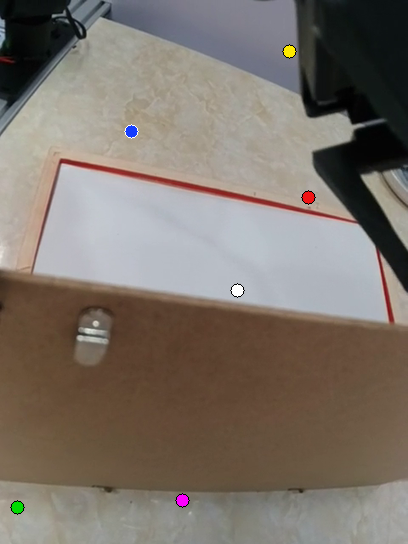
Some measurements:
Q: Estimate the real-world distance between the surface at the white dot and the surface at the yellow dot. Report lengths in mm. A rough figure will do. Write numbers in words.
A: four hundred sixty-three millimetres
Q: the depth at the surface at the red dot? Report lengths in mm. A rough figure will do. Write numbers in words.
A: five hundred seventy-eight millimetres
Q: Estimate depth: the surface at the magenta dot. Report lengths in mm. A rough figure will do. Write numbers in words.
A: three hundred forty-six millimetres
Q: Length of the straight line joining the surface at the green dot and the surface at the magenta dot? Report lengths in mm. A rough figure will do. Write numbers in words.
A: one hundred thirty-seven millimetres
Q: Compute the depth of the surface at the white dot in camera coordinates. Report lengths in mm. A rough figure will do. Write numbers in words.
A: four hundred sixty-six millimetres
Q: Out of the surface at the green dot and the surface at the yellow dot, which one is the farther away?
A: the surface at the yellow dot
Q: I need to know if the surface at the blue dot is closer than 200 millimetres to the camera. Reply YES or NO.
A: NO
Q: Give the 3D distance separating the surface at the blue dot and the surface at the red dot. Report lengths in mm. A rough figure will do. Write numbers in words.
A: two hundred fifty-three millimetres
